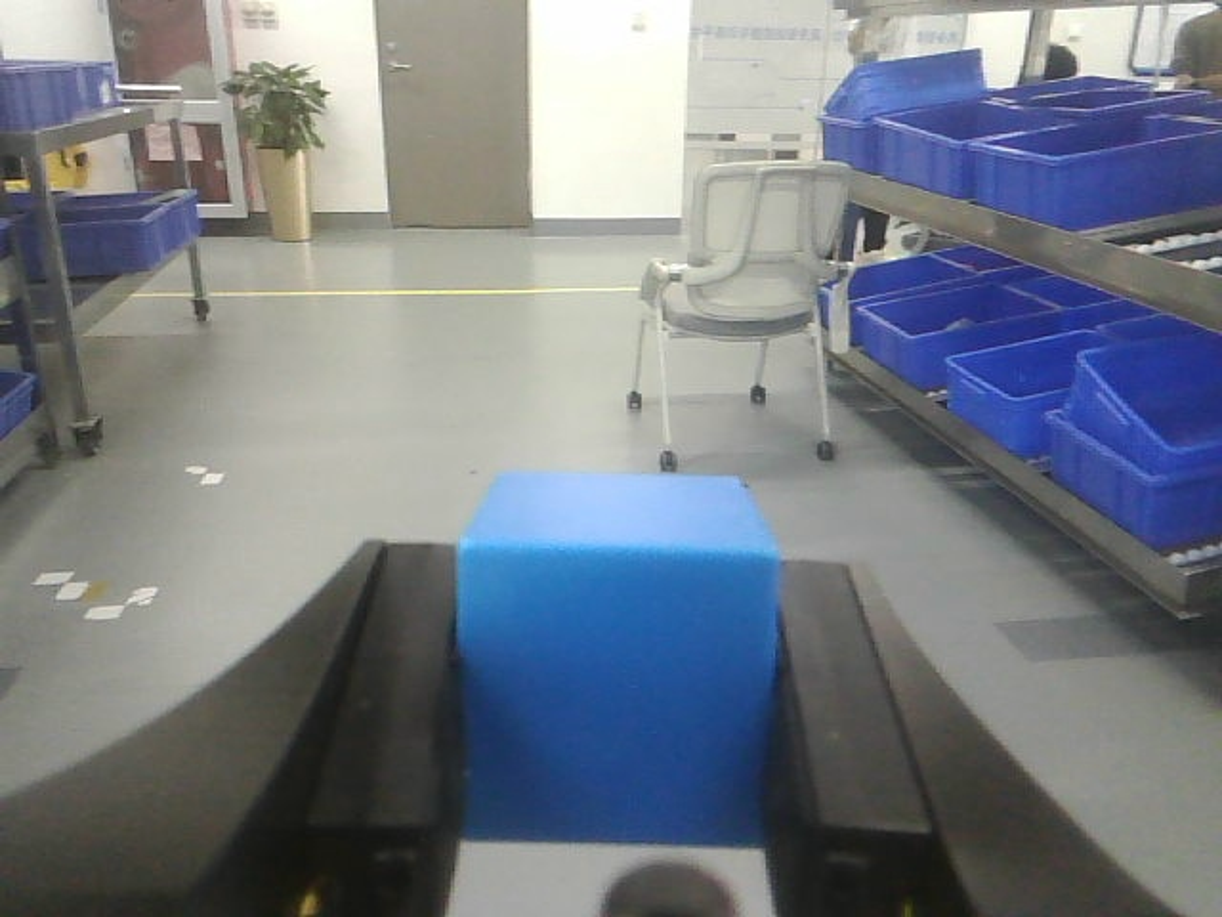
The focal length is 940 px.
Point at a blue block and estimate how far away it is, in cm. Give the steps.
Pixel: (621, 593)
Edge pixels: (611, 840), (621, 476)
Size in the image = sqrt((621 - 611)^2 + (840 - 476)^2) = 364 px
Physical size: about 3.9 cm
Distance from the camera = focal length * physical size / size in the image = 940 * 3.9 / 364 = 10.1 cm
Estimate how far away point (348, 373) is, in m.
3.310
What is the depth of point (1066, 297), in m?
2.754
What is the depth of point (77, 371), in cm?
259.9
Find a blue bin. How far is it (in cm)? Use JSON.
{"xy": [1173, 511], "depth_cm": 176.1}
